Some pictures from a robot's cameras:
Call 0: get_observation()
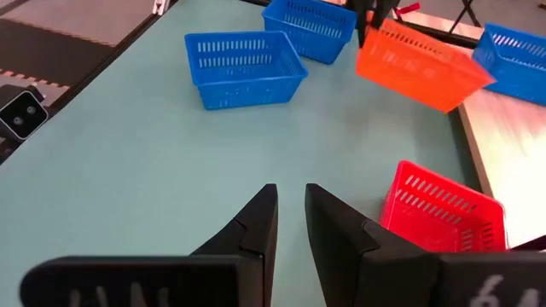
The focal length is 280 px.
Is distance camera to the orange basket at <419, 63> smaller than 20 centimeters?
no
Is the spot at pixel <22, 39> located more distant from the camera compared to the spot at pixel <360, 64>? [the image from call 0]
yes
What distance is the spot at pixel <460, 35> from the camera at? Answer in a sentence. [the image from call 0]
Relative to the camera, the spot at pixel <460, 35> sits at a depth of 60.7 centimeters.
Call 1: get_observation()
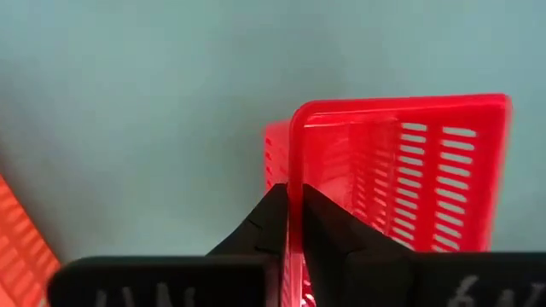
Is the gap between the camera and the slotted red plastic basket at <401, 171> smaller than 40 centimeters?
yes
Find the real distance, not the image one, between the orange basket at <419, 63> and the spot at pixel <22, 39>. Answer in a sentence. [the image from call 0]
Measured point to point, the orange basket at <419, 63> and the spot at pixel <22, 39> are 234.0 centimeters apart.
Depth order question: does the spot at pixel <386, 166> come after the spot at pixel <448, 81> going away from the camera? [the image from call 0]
yes
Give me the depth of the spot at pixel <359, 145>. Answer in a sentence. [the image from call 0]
The spot at pixel <359, 145> sits 38.2 centimeters from the camera.
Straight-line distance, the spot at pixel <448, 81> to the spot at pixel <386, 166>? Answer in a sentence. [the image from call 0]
The distance of the spot at pixel <448, 81> from the spot at pixel <386, 166> is about 12.3 centimeters.
